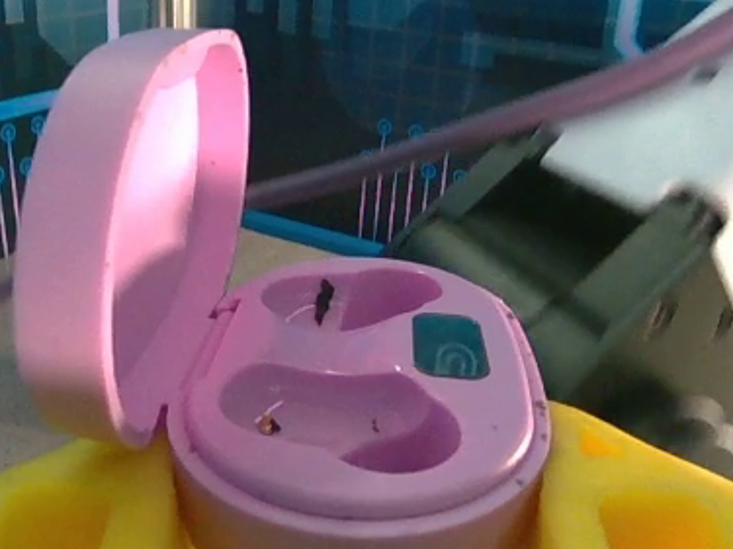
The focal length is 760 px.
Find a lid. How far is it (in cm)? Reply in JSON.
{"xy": [145, 188], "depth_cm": 8.9}
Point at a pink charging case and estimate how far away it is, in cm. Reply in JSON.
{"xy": [350, 405], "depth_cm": 8.3}
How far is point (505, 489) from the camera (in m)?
0.069
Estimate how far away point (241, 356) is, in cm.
8.6
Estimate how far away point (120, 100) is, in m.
0.066
